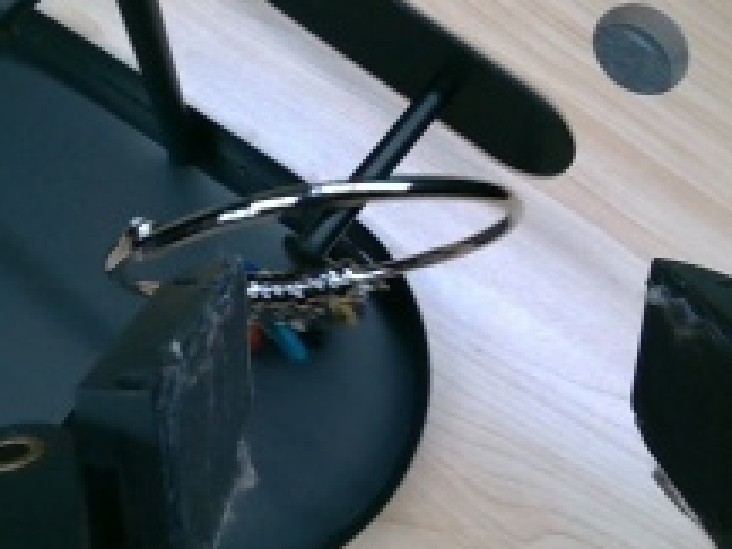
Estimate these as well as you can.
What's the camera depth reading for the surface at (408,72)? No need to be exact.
Around 14 centimeters.
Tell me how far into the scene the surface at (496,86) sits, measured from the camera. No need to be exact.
Around 13 centimeters.
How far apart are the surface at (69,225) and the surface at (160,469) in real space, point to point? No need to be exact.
Around 26 centimeters.
